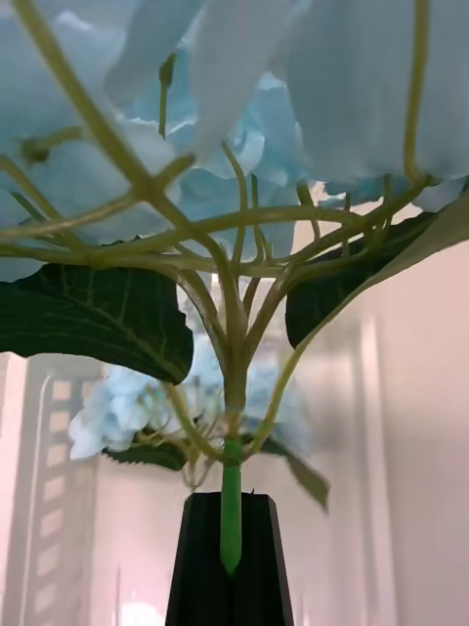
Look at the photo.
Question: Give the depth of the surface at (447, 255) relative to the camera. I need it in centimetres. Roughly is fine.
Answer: 37 cm.

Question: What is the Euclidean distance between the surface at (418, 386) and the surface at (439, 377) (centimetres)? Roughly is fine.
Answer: 2 cm.

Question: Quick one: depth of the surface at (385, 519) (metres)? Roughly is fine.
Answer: 0.33 m.

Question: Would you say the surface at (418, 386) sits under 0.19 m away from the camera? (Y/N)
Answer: N.

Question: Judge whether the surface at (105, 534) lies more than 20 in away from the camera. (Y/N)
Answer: N.

